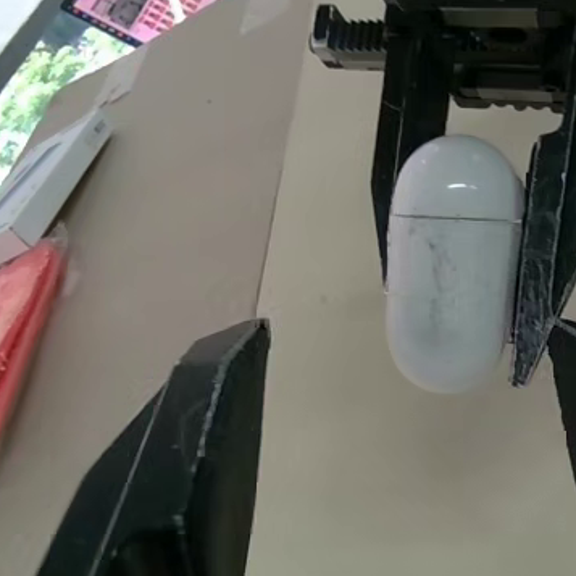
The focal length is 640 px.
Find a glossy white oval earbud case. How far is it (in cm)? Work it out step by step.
Location: (459, 200)
Endpoints: (437, 390), (464, 135)
Size in pixels = √((464 − 437)² + (390 − 135)²) = 256 px
True size ≈ 4.8 cm
Depth = focal length × true size ÷ size in pixels = 640 × 4.8 ÷ 256 = 12.0 cm
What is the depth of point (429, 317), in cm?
11.5
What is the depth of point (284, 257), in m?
0.33
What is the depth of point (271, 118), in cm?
43.1
